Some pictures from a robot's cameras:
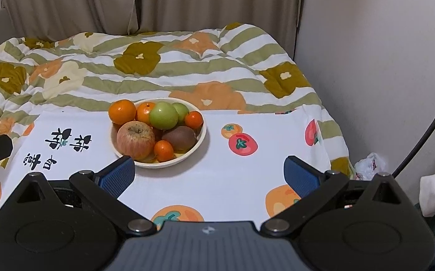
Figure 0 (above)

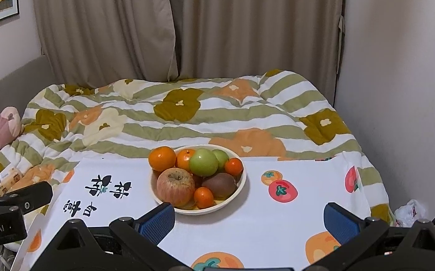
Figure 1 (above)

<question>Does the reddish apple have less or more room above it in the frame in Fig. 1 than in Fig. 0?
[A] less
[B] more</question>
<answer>B</answer>
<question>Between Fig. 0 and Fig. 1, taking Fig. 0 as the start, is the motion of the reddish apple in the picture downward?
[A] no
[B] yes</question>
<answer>B</answer>
